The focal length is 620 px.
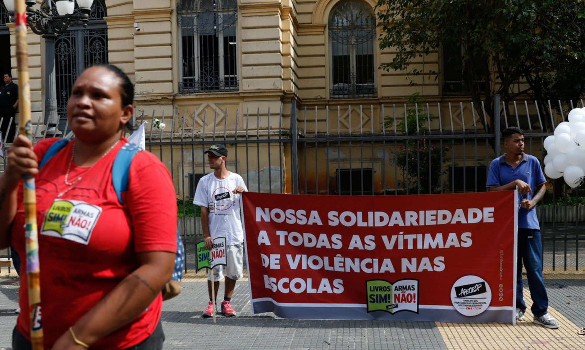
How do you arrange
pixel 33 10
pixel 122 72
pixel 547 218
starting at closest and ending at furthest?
pixel 122 72 → pixel 33 10 → pixel 547 218

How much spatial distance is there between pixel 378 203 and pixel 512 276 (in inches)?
60.2

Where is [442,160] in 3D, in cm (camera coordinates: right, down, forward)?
(219, -22, 899)

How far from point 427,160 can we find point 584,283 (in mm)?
6086

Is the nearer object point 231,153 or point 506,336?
point 506,336

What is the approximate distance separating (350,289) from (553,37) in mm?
10949

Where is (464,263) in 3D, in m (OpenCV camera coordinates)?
(1.75, 0.90, 6.29)

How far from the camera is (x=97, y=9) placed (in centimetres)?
2005

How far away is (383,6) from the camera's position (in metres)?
19.8

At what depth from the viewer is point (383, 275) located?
6355mm

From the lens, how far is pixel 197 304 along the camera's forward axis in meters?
7.70

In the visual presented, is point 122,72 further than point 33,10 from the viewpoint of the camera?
No

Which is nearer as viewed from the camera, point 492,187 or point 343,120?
point 492,187

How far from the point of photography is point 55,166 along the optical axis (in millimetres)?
2359

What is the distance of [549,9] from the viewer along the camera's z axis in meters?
14.7

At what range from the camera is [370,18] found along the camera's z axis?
2031cm

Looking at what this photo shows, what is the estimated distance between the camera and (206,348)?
19.1 ft

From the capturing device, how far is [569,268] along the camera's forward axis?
9445 millimetres

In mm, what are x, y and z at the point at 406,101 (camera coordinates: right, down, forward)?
(3596, -2338, 19469)

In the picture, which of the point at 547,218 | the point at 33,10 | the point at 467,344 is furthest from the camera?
the point at 547,218

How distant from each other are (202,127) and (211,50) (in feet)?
8.03

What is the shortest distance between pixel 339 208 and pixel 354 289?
86 centimetres

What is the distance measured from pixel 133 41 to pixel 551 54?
1209 centimetres
